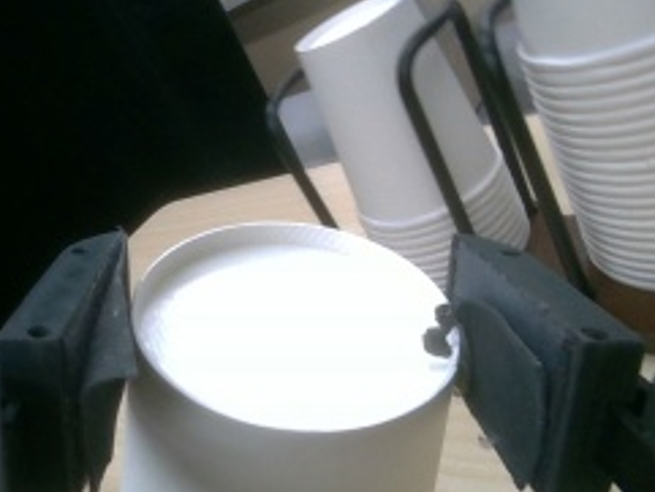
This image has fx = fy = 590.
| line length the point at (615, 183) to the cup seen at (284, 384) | 177 millimetres |
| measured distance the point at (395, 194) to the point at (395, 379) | 188 millimetres |
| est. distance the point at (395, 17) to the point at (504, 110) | 63 millimetres |
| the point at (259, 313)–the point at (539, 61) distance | 160 millimetres |
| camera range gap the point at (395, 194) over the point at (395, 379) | 182 millimetres |
